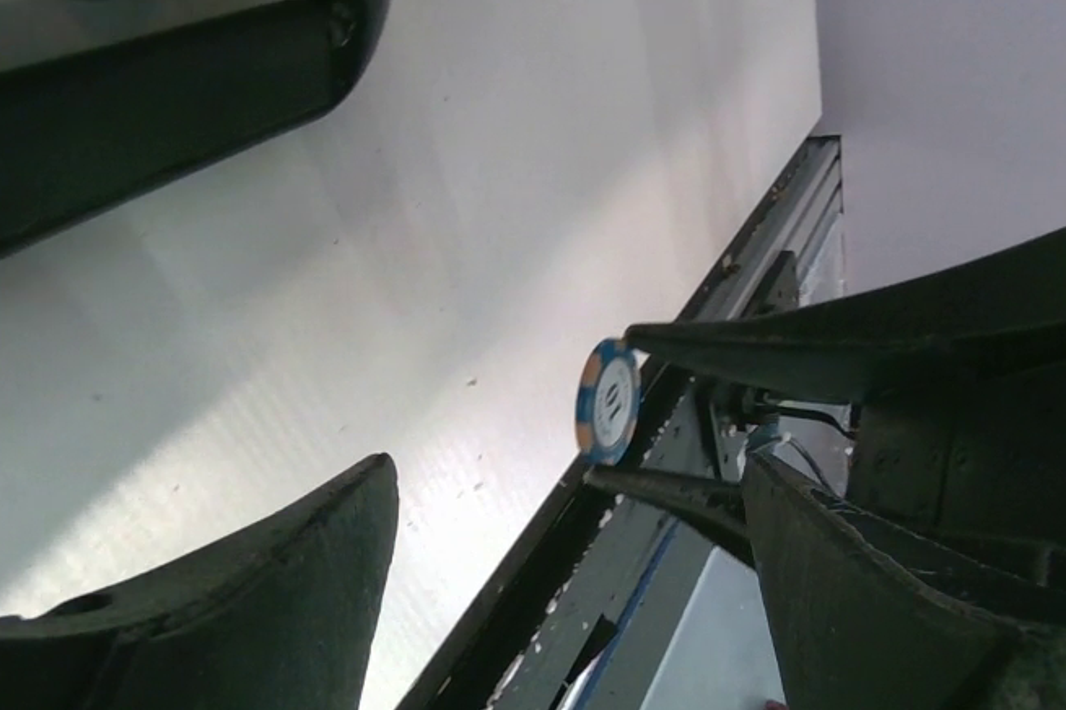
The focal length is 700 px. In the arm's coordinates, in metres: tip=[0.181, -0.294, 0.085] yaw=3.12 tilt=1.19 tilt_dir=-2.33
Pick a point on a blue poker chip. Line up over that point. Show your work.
Blue poker chip: at (611, 381)
Spot straight below the gripper: (321, 432)
Offset right in the image ≈ 0.057 m
Offset up in the image ≈ 0.011 m
Image right, in the arm's axes = (cos(yaw), sin(yaw)) = (cos(3.12), sin(3.12)) = (-1.000, 0.022)
Image up, in the arm's axes = (-sin(yaw), cos(yaw)) = (-0.022, -1.000)
Move = offset right · image right + offset up · image up = 0.057 · (-1.000, 0.022) + 0.011 · (-0.022, -1.000) = (-0.057, -0.010) m
Target = tip + move = (0.181, -0.294) + (-0.057, -0.010) = (0.124, -0.304) m
Length of the move = √((-0.057)² + (-0.010)²) = 0.058 m
Already lined up (within 0.02 m)? 0.058 ≥ 0.02, so no
